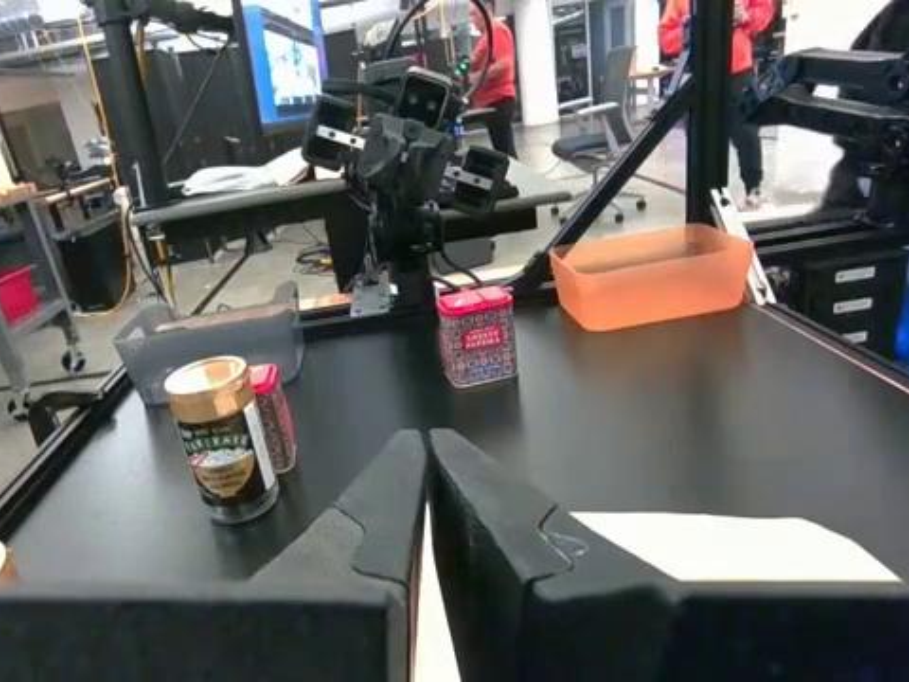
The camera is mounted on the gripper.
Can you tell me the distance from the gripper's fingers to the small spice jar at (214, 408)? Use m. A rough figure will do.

0.33

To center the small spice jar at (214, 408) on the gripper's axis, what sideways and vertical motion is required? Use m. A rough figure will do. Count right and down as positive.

[-0.12, 0.13]

